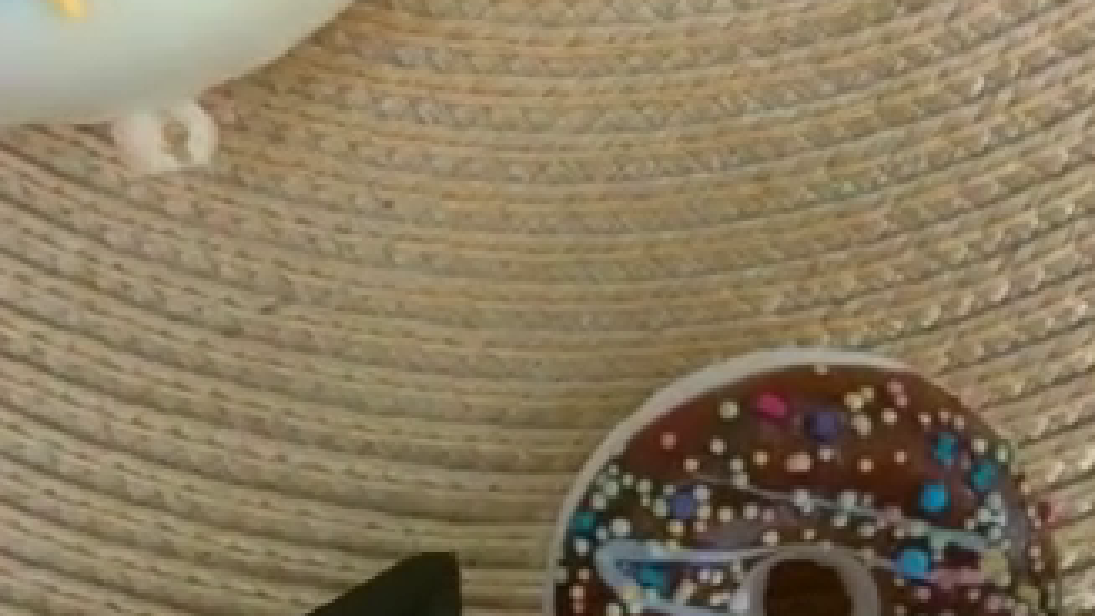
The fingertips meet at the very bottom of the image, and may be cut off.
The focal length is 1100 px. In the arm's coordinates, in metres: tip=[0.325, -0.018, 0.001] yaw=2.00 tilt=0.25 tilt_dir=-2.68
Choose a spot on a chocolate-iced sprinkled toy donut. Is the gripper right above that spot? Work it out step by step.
Chocolate-iced sprinkled toy donut: pixel (801, 594)
Spot straight below the gripper: (818, 612)
Error right in the picture ≈ -0.003 m
Error up in the picture ≈ 0.003 m
Picture right, in the arm's axes = (cos(yaw), sin(yaw)) = (cos(2.00), sin(2.00)) = (-0.416, 0.909)
Picture up, in the arm's axes = (-sin(yaw), cos(yaw)) = (-0.909, -0.416)
Move = error right · picture right + error up · picture up = -0.003 · (-0.416, 0.909) + 0.003 · (-0.909, -0.416) = (-0.001, -0.004) m
Target = tip + move = (0.325, -0.018) + (-0.001, -0.004) = (0.324, -0.022) m
Length of the move = √((-0.001)² + (-0.004)²) = 0.004 m
Lined up (within 0.02 m)? 0.004 < 0.02, so yes
